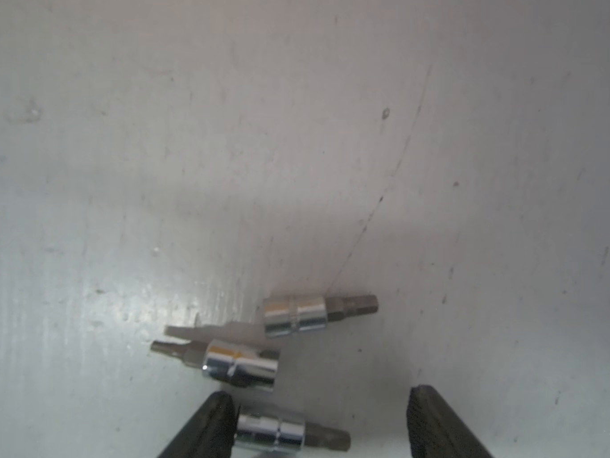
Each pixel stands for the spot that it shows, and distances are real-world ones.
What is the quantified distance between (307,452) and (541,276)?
96 millimetres

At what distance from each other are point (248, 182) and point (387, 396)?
8.1cm

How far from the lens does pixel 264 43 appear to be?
0.082 metres

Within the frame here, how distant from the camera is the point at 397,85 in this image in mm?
89

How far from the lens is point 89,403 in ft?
0.296

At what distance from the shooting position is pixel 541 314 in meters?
0.106

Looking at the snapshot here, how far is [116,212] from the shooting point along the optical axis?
0.083m

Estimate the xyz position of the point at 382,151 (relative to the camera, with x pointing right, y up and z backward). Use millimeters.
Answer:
(23, 22, -91)

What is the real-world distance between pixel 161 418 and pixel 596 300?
0.496 ft

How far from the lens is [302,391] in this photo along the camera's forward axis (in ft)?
0.325

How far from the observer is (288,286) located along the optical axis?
0.094 m

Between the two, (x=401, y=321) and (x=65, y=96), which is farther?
(x=401, y=321)

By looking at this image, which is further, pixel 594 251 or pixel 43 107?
pixel 594 251

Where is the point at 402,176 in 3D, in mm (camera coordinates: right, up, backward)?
(30, 15, -93)

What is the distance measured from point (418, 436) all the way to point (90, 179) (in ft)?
0.371

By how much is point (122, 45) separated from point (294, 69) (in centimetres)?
4.7

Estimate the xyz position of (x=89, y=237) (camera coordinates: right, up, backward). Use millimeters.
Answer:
(-62, -2, -83)

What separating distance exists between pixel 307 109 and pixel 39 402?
0.380ft

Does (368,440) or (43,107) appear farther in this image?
(368,440)

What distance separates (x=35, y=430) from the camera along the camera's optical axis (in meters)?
0.089

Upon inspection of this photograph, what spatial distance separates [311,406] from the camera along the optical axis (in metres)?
0.100
